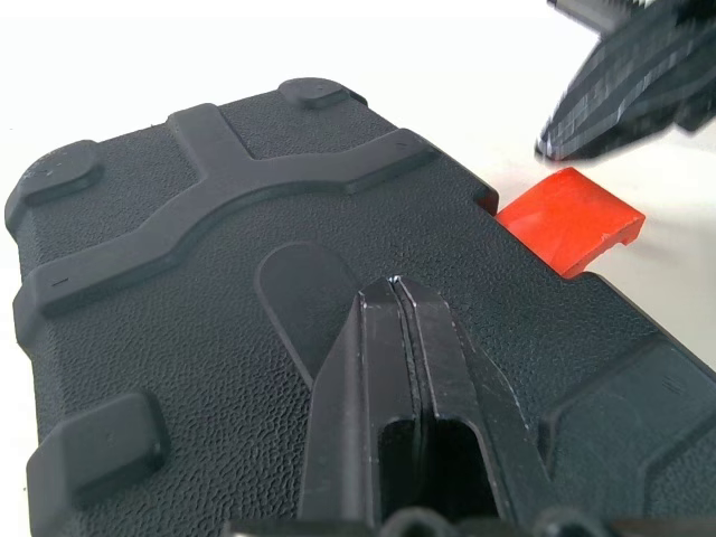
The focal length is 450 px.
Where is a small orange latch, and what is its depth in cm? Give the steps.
Pixel: (565, 218)
Opposite edges: (535, 186), (606, 249)
Size in pixels = sqrt((606 - 535)**2 + (249 - 186)**2) = 95 px
Real size ~ 3.0 cm
Depth = focal length * real size / size in pixels = 450 * 3.0 / 95 = 14.2 cm
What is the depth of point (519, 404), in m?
0.089
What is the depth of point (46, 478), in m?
0.078
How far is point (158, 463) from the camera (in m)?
0.078
